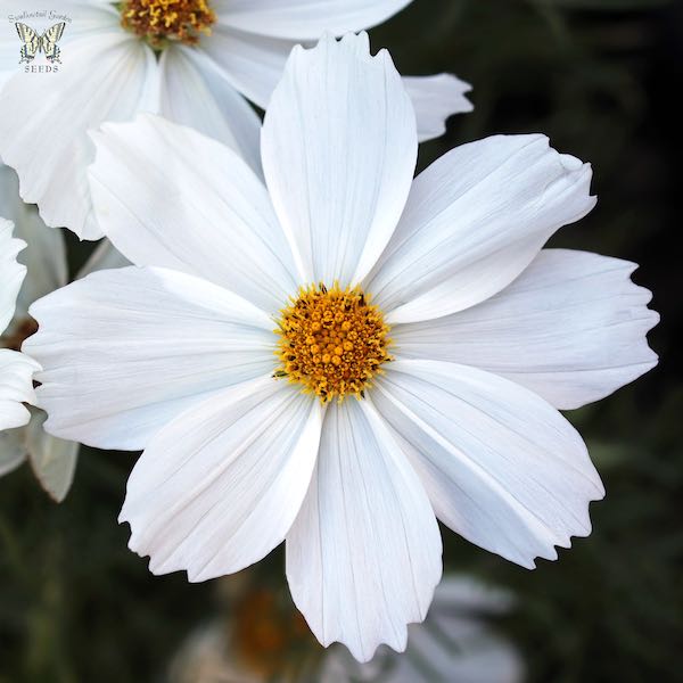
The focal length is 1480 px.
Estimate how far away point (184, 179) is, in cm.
18.0
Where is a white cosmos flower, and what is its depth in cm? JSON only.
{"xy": [337, 340], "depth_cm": 18.1}
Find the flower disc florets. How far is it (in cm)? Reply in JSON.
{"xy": [331, 342], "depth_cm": 18.2}
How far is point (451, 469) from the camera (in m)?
0.180
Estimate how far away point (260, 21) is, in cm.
19.0
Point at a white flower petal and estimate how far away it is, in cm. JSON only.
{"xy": [551, 329], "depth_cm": 18.1}
